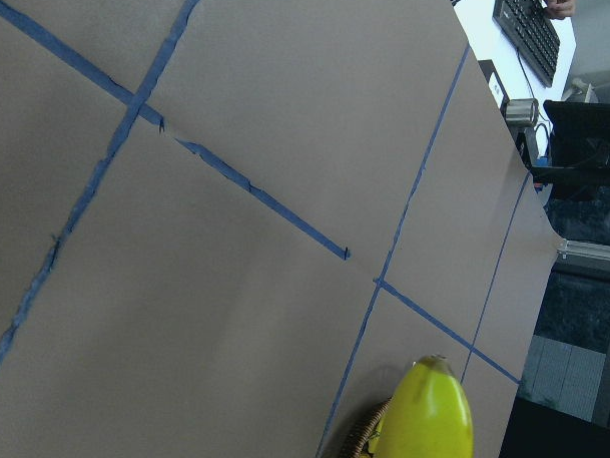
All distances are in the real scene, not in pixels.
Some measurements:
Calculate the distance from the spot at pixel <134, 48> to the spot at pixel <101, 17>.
1.1 in
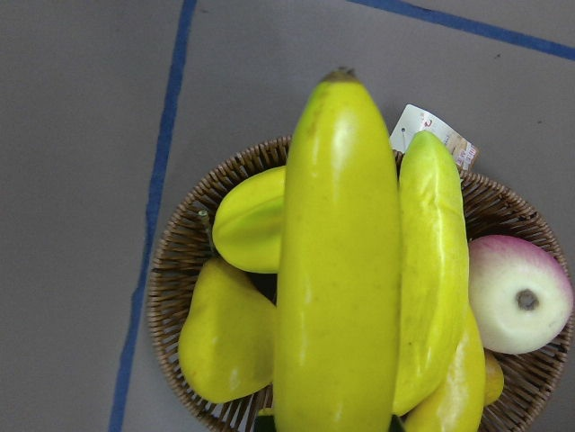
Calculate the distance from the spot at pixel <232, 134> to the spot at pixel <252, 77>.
1.8 in
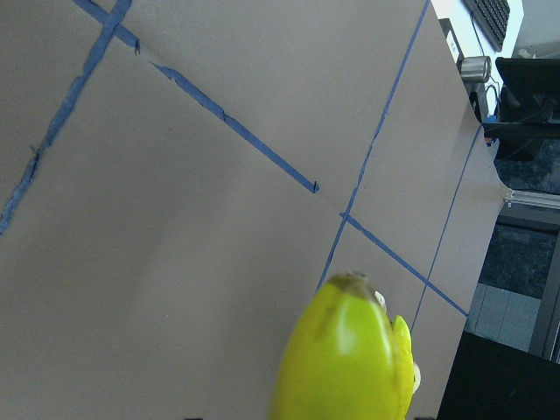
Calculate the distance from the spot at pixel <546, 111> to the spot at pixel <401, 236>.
24.4 in
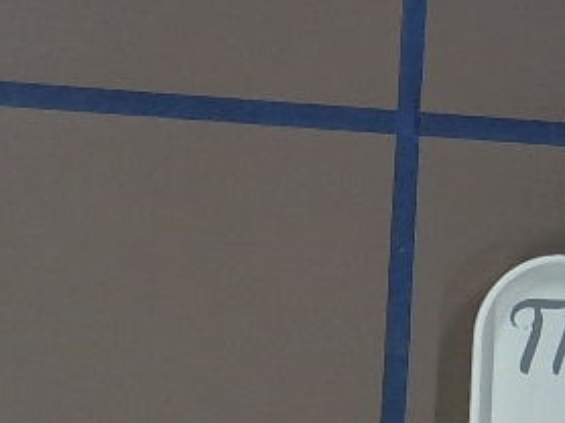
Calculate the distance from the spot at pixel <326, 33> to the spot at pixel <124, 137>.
3.6 in
